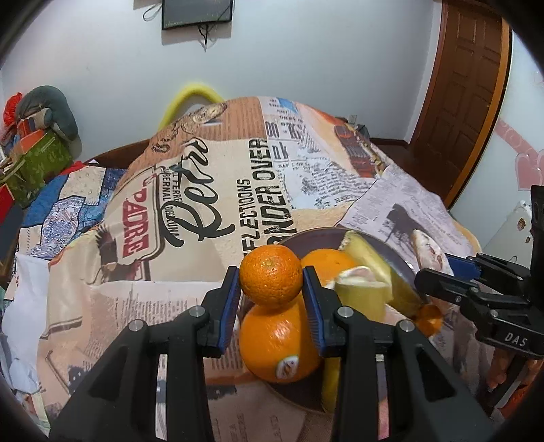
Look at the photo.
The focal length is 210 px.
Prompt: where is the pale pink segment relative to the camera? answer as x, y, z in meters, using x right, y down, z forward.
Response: (0.059, 0.038, 0.134)

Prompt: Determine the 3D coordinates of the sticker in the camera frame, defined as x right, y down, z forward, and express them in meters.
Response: (0.009, 0.089, 0.101)

